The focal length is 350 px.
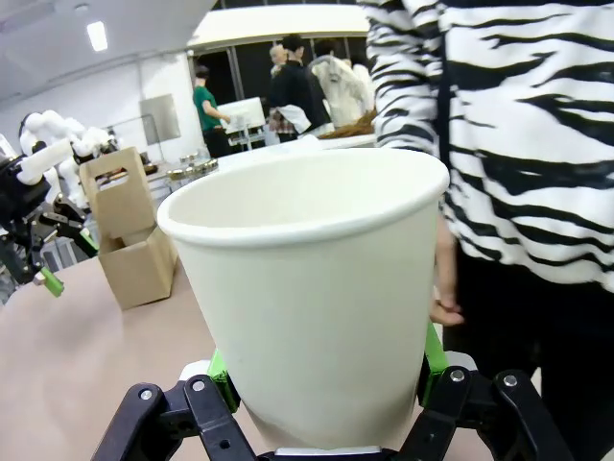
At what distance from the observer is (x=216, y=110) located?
4.00 m

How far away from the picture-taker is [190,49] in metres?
5.67

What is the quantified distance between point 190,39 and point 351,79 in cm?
377.6

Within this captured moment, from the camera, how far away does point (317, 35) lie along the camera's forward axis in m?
6.25

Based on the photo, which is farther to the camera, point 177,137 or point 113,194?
point 177,137

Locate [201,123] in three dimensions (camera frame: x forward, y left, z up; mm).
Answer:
(4189, 1354, 1470)

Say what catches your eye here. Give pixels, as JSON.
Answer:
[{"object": "cup", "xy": [309, 288]}, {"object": "carrier", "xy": [129, 240]}]

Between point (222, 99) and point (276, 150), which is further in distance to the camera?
point (222, 99)

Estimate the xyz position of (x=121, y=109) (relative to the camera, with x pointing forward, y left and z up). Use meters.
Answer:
(5.413, 3.369, 2.316)

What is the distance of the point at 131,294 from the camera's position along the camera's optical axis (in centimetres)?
47.3

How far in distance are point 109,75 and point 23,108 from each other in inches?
70.52

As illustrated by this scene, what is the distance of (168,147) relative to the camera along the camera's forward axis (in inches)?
235.38

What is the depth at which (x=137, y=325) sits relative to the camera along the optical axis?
0.43 meters

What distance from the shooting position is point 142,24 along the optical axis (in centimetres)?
365.9

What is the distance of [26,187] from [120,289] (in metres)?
0.21

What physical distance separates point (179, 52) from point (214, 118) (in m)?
2.79

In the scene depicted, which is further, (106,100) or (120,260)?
(106,100)

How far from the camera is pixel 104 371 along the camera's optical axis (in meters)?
0.34
